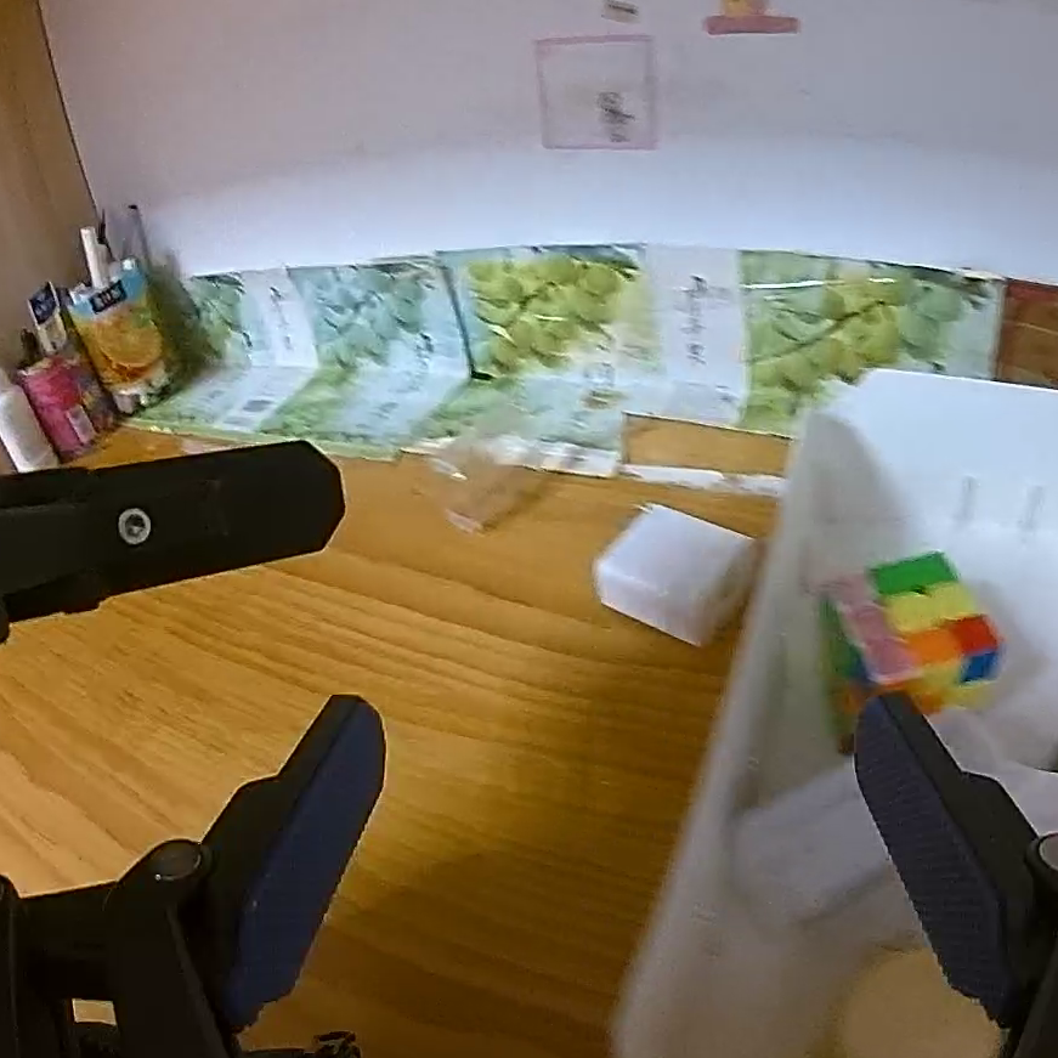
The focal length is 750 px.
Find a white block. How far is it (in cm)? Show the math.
Location: (672, 573)
Endpoints: (650, 627), (697, 518)
Size in pixels = √((697 − 650)² + (627 − 518)²) = 119 px
Physical size ≈ 5.6 cm
Distance = focal length × physical size / size in pixels = 750 × 5.6 / 119 = 35.3 cm
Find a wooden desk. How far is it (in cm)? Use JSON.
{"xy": [491, 740], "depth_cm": 31.0}
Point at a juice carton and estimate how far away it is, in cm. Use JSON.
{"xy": [126, 331], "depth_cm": 56.1}
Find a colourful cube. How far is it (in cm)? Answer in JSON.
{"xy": [915, 637], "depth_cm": 25.5}
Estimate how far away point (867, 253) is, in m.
0.398
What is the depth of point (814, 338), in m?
0.445
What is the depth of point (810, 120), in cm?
36.0
